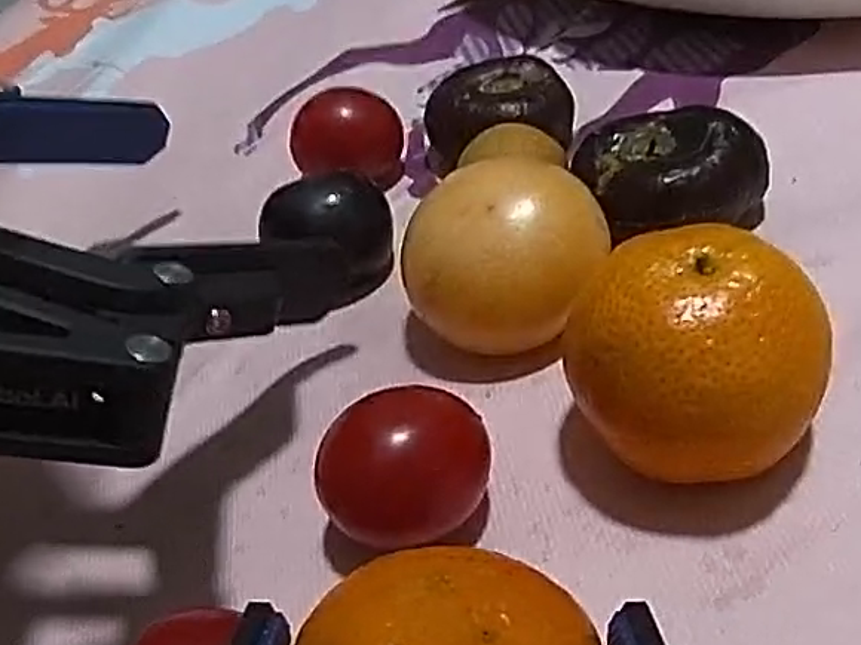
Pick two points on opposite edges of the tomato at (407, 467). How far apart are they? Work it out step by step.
Actual size ~ 3.0 cm
Edges: (315, 467), (490, 467)
Size in pixels = 490 - 315 = 175 px
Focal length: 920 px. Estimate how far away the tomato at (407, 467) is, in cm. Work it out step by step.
Depth = focal length * actual size / size in pixels = 920 * 3.0 / 175 = 15.8 cm
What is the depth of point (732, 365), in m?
0.136
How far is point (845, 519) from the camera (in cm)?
14.9
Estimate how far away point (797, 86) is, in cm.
24.6
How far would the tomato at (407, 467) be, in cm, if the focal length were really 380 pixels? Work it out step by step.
Depth = focal length * actual size / size in pixels = 380 * 3.0 / 175 = 6.5 cm
